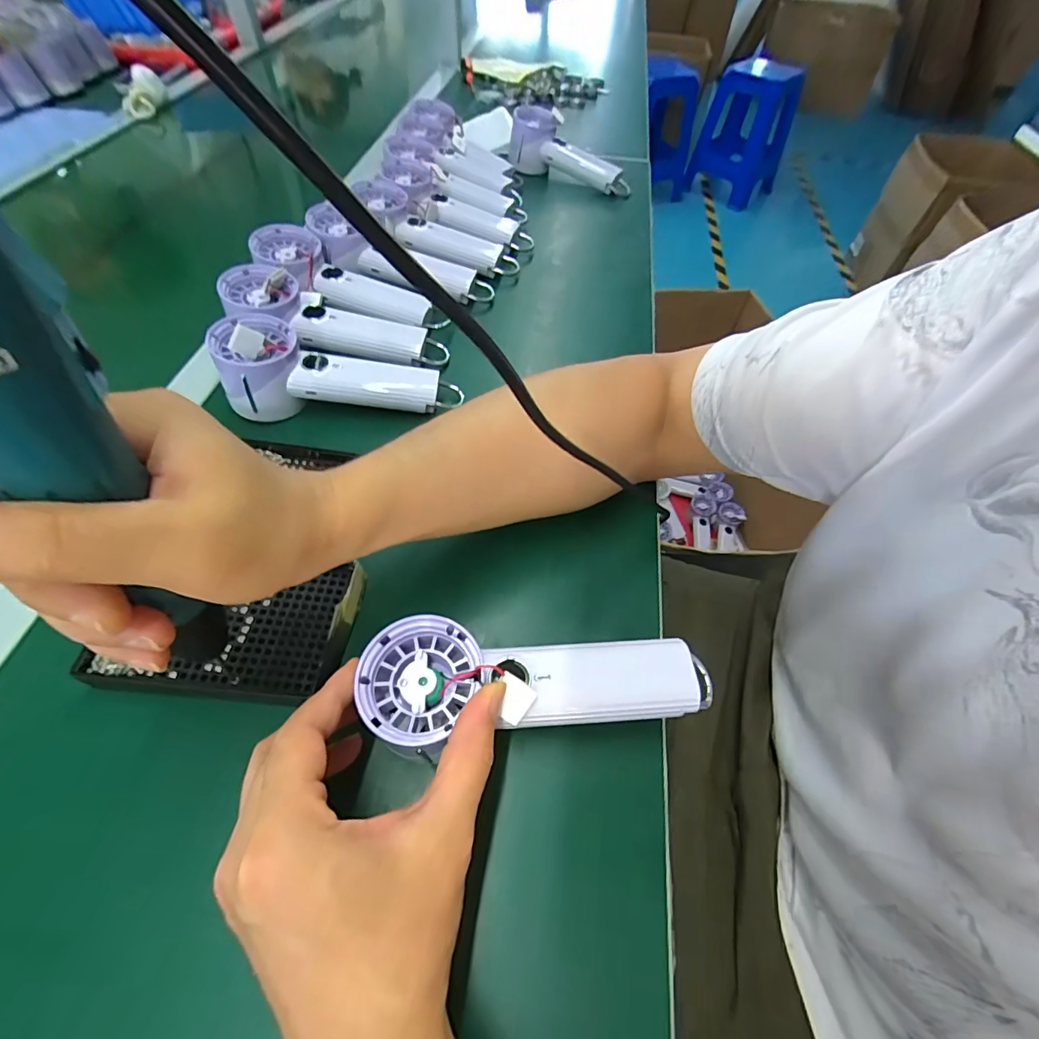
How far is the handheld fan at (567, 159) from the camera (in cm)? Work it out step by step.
Edge pixels: (508, 156), (629, 185)
Physical size ≈ 17.7 cm
Size in pixels = √((629 − 508)² + (185 − 156)²) = 124 px
Focal length ≈ 470 px
Depth = focal length × physical size ÷ size in pixels = 470 × 17.7 ÷ 124 = 67.1 cm
